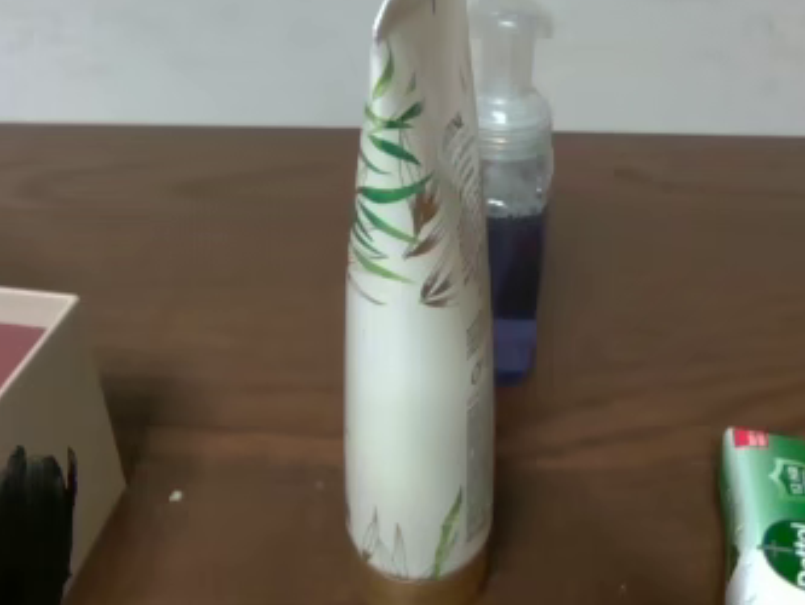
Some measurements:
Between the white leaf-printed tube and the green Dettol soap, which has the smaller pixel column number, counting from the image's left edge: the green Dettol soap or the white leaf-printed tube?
the white leaf-printed tube
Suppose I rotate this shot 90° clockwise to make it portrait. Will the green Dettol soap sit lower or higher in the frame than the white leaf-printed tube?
lower
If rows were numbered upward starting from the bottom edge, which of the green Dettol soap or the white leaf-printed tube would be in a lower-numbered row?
the green Dettol soap
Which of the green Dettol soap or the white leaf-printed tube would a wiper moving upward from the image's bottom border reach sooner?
the green Dettol soap
